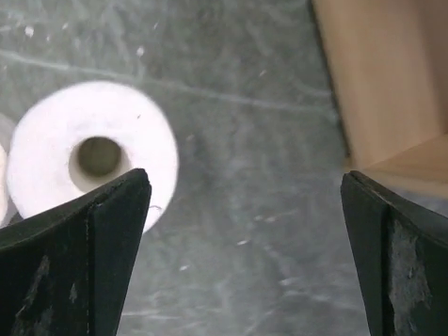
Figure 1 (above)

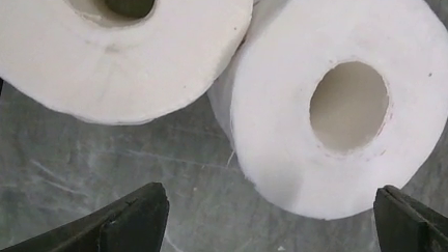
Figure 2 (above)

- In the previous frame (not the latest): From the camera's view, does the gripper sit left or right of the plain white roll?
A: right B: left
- A
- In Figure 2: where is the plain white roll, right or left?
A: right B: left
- A
